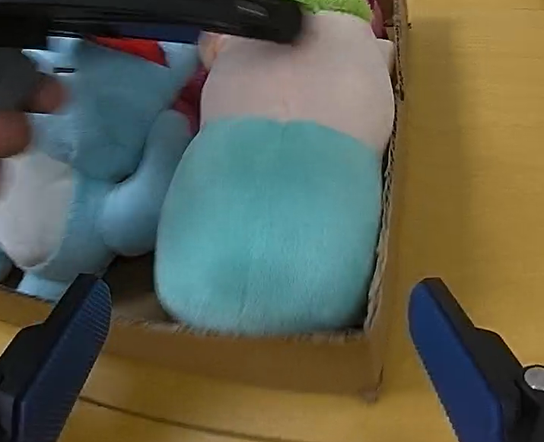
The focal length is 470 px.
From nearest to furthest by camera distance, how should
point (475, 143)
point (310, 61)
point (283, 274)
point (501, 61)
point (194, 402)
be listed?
1. point (283, 274)
2. point (310, 61)
3. point (194, 402)
4. point (475, 143)
5. point (501, 61)

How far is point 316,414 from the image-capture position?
0.218 metres

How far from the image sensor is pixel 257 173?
0.539 feet

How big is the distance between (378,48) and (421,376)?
159 millimetres

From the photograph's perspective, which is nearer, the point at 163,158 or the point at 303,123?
the point at 303,123

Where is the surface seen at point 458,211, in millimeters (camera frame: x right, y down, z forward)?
(113, -3, 270)

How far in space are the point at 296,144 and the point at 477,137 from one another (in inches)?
7.51

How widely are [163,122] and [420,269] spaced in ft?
0.538

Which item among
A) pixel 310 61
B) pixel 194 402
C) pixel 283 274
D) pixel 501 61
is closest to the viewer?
pixel 283 274

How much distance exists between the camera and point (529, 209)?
0.839 feet

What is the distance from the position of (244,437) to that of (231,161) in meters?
0.141

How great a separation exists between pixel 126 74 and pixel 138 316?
14.0 centimetres

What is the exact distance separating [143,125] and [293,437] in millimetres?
180

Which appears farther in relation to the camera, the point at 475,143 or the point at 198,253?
the point at 475,143

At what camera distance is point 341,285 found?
16.1 centimetres

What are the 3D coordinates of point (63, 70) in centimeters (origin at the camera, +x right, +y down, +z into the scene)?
(-11.1, -7.7, 22.2)

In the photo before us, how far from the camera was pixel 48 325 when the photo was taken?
0.303ft

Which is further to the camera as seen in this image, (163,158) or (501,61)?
(501,61)

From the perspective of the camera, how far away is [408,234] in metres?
0.269

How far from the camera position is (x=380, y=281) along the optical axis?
0.166 metres

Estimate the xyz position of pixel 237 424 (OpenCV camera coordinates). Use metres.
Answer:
(-0.017, 0.104, 0.222)

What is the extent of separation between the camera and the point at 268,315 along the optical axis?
160 millimetres

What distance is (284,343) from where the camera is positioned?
0.164 m
